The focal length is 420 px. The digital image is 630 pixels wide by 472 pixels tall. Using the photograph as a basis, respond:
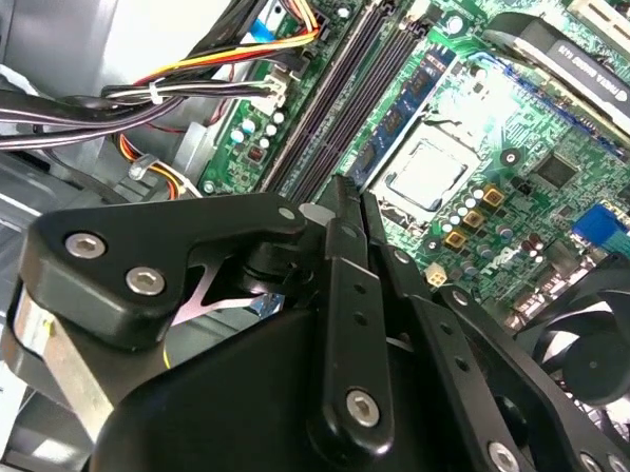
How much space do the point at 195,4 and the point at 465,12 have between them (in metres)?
0.148

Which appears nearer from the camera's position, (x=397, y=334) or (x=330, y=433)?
(x=330, y=433)

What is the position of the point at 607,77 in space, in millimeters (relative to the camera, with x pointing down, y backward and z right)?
(-62, -161, 115)

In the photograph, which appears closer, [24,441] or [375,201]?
[375,201]

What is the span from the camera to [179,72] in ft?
0.621

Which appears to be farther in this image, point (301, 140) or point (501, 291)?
point (501, 291)

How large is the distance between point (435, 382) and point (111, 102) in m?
0.183

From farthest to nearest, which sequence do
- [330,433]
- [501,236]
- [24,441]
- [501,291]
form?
[501,291] > [501,236] > [24,441] > [330,433]

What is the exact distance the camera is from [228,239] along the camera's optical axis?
9.8cm

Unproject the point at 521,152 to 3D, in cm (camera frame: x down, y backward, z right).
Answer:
(-5.1, -25.1, 12.5)

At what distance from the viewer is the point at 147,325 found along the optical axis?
7.1cm

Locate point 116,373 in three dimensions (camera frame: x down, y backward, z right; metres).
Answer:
(0.023, -0.069, -0.033)

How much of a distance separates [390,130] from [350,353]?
19.5 cm

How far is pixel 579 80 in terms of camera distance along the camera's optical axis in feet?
0.530

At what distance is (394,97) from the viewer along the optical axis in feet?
0.782

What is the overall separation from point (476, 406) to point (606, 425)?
0.173 metres

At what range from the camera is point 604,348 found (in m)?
0.204

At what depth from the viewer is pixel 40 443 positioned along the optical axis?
0.216 meters

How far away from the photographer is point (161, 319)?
0.237 feet

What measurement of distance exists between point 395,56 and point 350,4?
0.115 feet

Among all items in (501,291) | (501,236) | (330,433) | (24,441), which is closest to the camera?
(330,433)

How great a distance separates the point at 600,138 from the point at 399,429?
225 mm

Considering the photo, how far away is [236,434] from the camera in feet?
0.199
